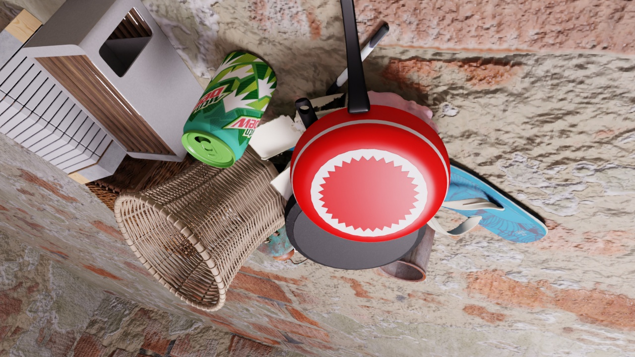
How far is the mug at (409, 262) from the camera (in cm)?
85.1
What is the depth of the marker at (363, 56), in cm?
56.5
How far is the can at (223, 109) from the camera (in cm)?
61.4
